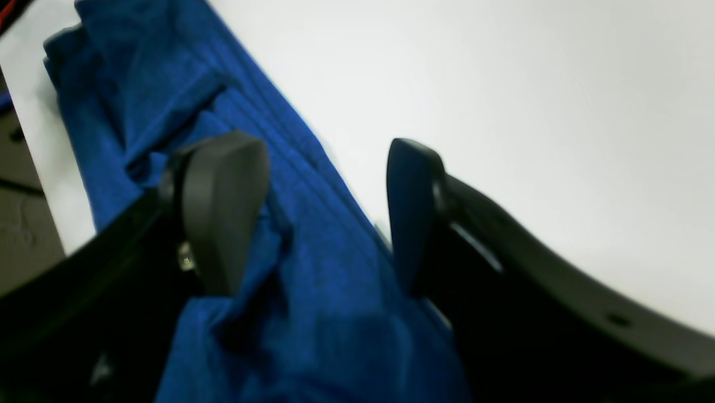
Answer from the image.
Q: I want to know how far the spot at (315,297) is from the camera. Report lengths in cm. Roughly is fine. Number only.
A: 18
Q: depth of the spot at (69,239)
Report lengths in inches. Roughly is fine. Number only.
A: 9
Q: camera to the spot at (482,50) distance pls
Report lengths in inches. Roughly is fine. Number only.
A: 8
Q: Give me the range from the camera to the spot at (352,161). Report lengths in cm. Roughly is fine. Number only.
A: 19
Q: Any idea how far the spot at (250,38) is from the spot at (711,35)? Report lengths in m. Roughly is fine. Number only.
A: 0.23
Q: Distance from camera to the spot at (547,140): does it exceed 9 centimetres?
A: yes
